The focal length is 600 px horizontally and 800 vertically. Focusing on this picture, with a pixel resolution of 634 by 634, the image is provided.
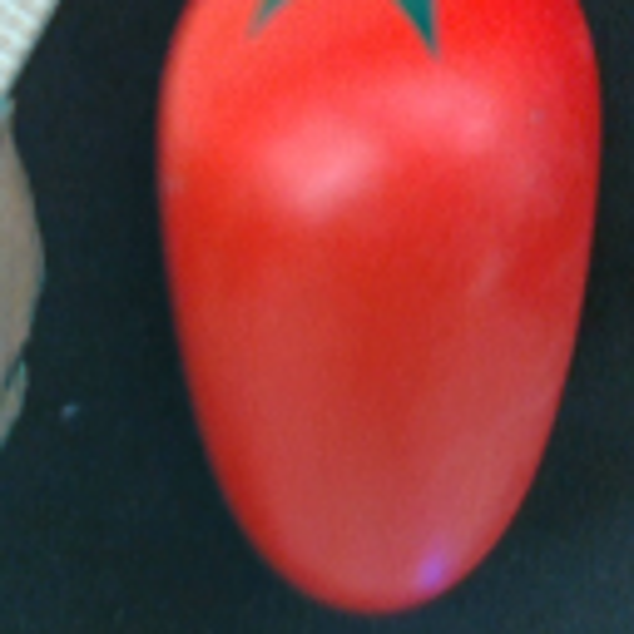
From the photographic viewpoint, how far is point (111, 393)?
0.106 m

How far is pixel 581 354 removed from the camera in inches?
3.83

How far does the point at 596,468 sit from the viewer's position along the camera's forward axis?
0.106 meters

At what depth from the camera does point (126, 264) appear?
0.096m

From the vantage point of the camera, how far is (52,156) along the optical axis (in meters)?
0.090

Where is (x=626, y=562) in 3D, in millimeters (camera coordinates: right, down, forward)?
(58, 34, 114)

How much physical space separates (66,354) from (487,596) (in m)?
0.086

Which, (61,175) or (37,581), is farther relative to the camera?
(37,581)

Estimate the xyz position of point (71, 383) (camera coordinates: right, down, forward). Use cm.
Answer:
(-4.3, 0.8, 10.6)

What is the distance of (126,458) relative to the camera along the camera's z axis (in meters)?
0.112

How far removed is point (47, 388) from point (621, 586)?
0.360 ft

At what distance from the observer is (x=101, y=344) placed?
0.102m

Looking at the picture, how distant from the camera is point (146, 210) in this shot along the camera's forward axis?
0.092 m

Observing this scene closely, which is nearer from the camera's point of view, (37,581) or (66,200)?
(66,200)

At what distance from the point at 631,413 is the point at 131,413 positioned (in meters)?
0.085
